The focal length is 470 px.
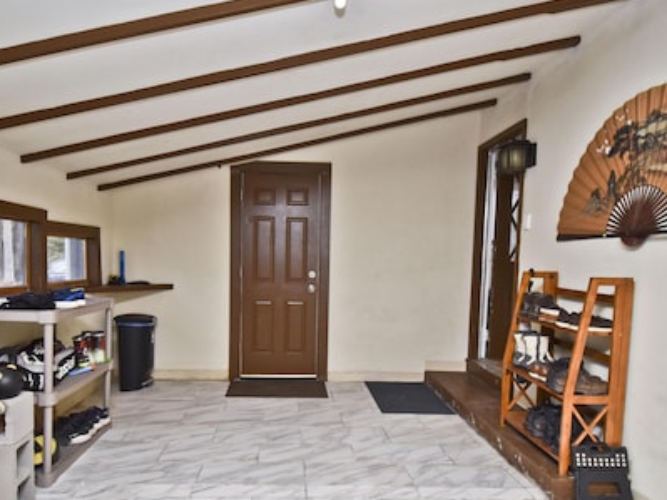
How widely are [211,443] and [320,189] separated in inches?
104

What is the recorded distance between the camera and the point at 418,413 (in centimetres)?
382

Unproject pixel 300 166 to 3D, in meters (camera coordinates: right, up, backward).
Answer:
(-0.35, 0.81, -4.70)

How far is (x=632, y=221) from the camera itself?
251 cm

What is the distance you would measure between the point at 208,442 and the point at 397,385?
2137 mm

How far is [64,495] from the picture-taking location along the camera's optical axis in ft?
7.46

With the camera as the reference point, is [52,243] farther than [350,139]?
No

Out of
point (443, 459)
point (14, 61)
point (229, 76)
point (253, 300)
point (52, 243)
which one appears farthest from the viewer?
point (253, 300)

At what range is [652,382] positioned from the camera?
2370 millimetres

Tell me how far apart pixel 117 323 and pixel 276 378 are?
164cm

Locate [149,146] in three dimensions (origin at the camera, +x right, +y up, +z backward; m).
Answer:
(-1.37, 0.76, -3.47)

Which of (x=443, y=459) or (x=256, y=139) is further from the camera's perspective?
(x=256, y=139)

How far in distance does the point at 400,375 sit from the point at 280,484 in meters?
2.44

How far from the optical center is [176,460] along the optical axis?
2757 mm

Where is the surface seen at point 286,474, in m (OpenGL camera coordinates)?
(-0.28, -1.32, -2.66)

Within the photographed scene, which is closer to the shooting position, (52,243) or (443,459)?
(443,459)

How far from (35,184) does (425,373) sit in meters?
3.80

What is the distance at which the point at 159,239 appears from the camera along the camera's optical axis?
4.63 metres

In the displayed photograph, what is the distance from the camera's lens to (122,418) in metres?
3.45

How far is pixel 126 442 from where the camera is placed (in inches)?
118

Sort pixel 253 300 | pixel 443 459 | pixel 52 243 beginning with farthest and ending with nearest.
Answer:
1. pixel 253 300
2. pixel 52 243
3. pixel 443 459

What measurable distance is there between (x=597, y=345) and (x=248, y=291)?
304 centimetres

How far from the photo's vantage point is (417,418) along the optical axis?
3.70 m
